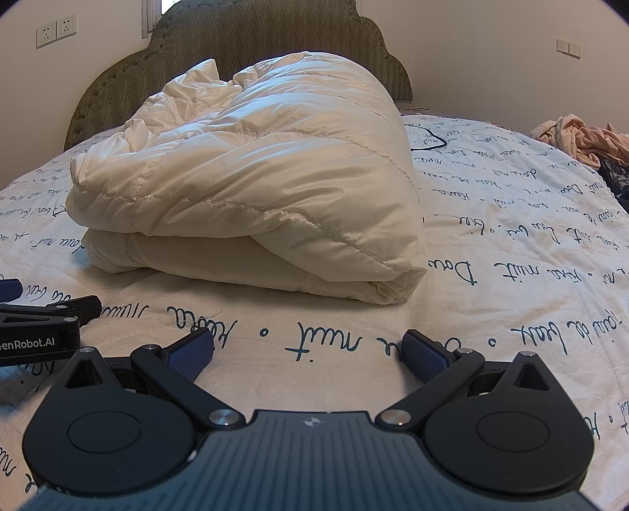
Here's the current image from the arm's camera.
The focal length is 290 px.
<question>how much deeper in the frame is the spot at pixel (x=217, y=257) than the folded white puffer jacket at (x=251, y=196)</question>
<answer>3.0 cm</answer>
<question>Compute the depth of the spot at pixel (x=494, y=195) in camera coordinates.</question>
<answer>30.5 cm</answer>
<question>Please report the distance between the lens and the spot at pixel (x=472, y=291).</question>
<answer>17.5 cm</answer>
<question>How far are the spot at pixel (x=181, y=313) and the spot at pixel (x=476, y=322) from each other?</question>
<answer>17.8 cm</answer>
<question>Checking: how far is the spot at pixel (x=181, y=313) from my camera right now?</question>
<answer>16.1 cm</answer>
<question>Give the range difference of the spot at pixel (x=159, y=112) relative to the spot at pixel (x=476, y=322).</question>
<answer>5.4 cm</answer>
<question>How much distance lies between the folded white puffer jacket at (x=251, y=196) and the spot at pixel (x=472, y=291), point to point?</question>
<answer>15.0 cm</answer>
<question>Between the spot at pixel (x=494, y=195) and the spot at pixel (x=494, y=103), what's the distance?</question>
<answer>183.3 cm</answer>
